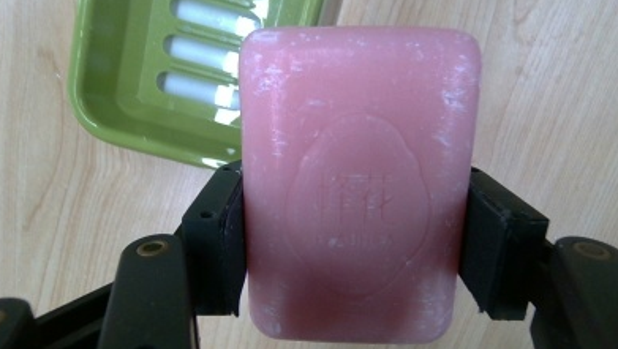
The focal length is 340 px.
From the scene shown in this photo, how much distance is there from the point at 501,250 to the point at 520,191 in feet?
0.48

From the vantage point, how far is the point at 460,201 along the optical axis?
0.235 feet

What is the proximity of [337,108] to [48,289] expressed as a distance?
0.22 m

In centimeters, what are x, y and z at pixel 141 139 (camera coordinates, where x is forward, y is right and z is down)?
(14.4, -7.0, -1.4)

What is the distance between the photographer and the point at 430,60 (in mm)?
64

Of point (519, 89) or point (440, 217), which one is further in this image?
point (519, 89)

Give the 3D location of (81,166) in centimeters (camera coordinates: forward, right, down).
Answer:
(18.3, -12.2, -0.4)

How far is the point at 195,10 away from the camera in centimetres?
16.1

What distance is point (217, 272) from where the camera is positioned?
67 mm

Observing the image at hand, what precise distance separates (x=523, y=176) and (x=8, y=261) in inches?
11.52

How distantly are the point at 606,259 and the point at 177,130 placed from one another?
6.12 inches

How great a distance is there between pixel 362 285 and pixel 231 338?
0.530ft

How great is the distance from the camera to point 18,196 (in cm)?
18.8

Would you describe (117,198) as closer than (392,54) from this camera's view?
No

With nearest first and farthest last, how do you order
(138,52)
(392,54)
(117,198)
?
(392,54), (138,52), (117,198)

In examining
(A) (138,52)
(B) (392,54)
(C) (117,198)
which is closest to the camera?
(B) (392,54)

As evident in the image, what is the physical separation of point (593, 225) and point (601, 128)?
0.05m

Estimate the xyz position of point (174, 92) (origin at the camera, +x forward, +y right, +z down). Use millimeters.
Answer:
(167, -65, -40)

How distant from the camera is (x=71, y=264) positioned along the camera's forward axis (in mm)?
196

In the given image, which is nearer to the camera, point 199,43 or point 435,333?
point 435,333

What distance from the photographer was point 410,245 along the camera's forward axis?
0.233 ft

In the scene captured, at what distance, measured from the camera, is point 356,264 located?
2.83 inches

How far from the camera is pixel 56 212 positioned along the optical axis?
0.620 feet
